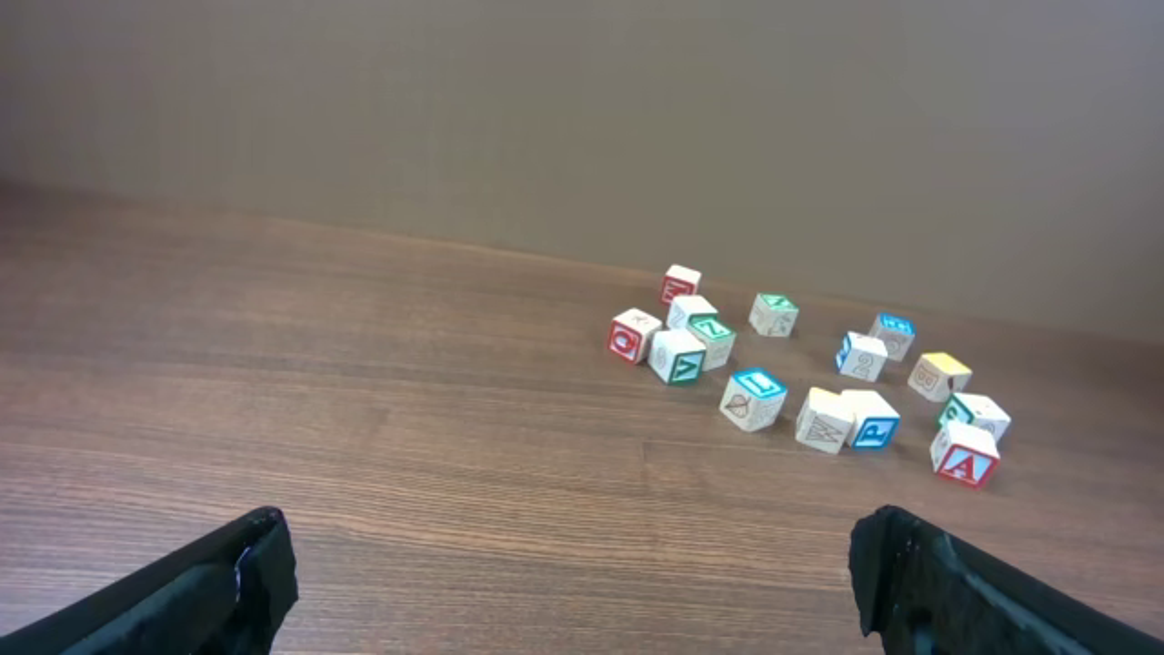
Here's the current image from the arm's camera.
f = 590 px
1. Which way should the cream cube @ (826,415) slide to get farther from the centre of the photo, left or right?
[A] right
[B] left
A
2. Would turning the camera to the left make the cream cube @ (826,415) drift toward the edge of the frame?
[A] yes
[B] no
A
